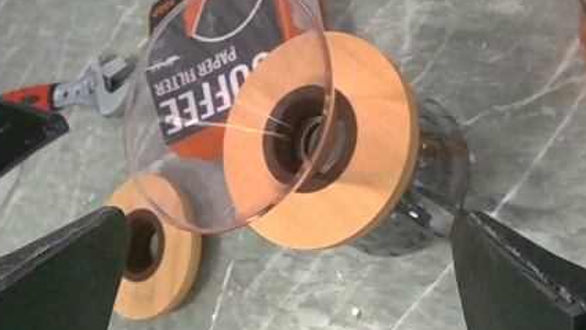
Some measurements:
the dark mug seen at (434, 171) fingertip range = 21.7 centimetres.
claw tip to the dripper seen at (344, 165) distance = 16.3 centimetres.
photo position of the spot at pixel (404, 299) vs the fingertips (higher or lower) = Lower.
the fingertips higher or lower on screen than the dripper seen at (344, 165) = Lower.
